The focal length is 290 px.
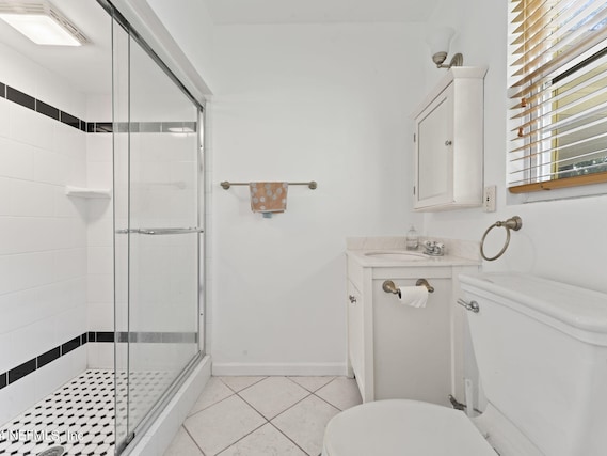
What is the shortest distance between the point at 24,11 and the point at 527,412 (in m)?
2.32

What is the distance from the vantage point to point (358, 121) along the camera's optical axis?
198 centimetres

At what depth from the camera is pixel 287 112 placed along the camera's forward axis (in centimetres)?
197

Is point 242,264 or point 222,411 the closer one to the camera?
point 222,411

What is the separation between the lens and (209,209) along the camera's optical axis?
6.49 ft

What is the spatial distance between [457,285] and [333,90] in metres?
1.44

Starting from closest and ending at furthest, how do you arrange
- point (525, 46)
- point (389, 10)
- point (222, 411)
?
point (525, 46), point (222, 411), point (389, 10)

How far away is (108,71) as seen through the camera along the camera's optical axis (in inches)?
70.1

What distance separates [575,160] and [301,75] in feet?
5.22

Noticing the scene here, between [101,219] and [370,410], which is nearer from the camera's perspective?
[370,410]

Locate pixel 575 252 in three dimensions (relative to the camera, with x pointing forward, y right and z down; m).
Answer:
(0.85, 0.80, 0.07)

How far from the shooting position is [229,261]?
1.99 m

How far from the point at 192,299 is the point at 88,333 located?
0.87 metres

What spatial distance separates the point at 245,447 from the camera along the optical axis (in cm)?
134

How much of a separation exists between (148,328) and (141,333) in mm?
58

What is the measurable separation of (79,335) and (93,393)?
416 mm

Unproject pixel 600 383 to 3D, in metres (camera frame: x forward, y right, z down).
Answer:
(0.53, 0.55, 0.29)

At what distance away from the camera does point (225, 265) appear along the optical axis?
1.99 meters

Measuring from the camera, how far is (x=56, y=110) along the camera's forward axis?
5.93 ft

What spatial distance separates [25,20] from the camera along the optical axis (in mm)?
1348

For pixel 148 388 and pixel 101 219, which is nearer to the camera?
pixel 148 388

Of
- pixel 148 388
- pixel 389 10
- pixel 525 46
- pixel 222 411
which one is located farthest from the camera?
pixel 389 10

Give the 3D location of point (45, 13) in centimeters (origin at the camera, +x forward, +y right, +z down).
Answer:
(130, -113, -94)
